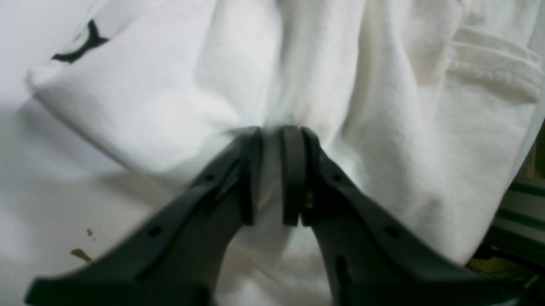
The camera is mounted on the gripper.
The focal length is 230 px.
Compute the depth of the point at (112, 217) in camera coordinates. 10.5 cm.
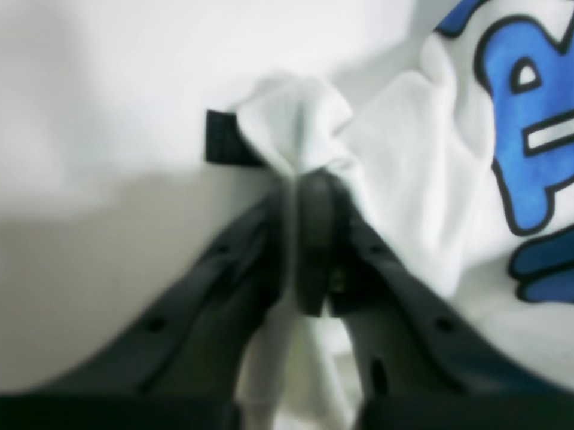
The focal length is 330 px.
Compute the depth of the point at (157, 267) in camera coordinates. 9.6 cm.
